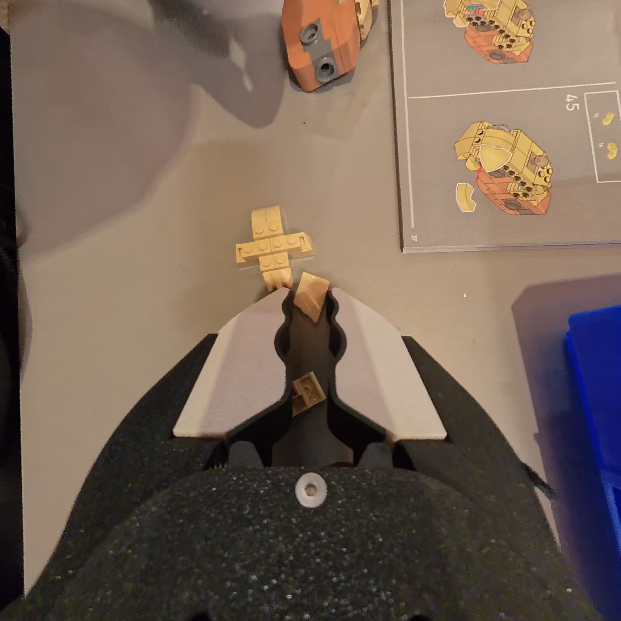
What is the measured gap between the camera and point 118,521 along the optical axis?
48 mm

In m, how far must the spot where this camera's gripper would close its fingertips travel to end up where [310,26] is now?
0.152

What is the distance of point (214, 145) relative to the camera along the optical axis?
16.7cm

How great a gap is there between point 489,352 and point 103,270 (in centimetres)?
23.0

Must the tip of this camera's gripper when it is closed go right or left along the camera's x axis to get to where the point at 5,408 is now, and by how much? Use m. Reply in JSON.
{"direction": "left", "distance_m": 0.176}

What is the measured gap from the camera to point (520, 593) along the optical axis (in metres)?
0.039

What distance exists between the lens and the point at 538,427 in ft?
0.431

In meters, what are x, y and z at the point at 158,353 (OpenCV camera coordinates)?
(-0.089, 0.025, 0.153)

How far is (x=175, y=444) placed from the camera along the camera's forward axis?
0.060m

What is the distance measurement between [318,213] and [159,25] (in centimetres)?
18.1

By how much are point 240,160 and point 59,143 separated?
128 mm

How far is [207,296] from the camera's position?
0.155 metres

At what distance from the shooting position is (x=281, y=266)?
0.141 m

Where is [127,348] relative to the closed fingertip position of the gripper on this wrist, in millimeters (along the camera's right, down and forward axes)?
(-108, 32, 11)

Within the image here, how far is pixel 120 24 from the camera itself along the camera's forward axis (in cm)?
18.5

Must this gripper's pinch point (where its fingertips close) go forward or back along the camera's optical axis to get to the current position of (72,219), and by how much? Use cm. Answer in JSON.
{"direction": "forward", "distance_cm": 2.5}

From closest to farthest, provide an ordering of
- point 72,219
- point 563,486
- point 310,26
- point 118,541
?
point 118,541 → point 563,486 → point 310,26 → point 72,219

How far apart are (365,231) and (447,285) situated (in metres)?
0.055

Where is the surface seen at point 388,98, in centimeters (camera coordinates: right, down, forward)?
(4.9, -13.1, 16.2)

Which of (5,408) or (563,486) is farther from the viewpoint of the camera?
(5,408)

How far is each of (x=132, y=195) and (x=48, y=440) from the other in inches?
6.10

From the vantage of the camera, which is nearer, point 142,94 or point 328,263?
point 328,263

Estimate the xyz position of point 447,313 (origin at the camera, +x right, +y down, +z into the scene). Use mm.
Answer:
(75, 2, 142)

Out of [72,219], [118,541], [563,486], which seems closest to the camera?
[118,541]

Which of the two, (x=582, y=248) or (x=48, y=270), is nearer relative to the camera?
(x=582, y=248)

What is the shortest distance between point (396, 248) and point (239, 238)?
0.093 meters

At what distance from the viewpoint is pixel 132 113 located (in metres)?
0.175
